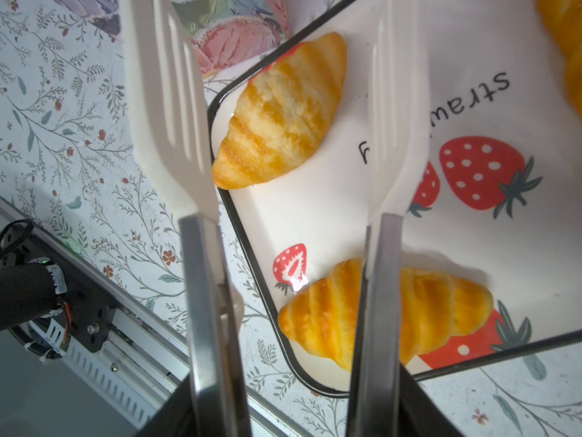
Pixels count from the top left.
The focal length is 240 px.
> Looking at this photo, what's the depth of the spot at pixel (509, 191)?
approx. 165 millimetres
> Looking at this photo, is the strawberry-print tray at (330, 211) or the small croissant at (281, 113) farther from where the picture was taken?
the strawberry-print tray
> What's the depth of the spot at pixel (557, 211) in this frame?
approx. 157 millimetres
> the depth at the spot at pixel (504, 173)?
approx. 165 millimetres
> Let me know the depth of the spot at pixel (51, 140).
approx. 317 millimetres
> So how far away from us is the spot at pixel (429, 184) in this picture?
approx. 180 millimetres
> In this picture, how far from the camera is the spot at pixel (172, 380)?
approx. 281 millimetres
